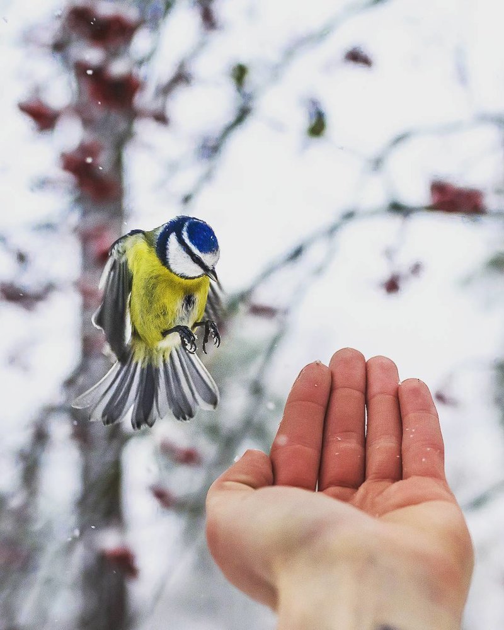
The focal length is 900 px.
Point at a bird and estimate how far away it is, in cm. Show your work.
Pixel: (157, 324)
Edge pixels: (138, 428), (179, 216)
Size in pixels = sqrt((179 - 138)^2 + (428 - 216)^2) = 216 px
Real size ≈ 10.5 cm
Distance from the camera = focal length * real size / size in pixels = 900 * 10.5 / 216 = 43.8 cm
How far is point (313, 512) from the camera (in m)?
0.403
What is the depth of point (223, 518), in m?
0.426
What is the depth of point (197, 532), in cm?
59.4
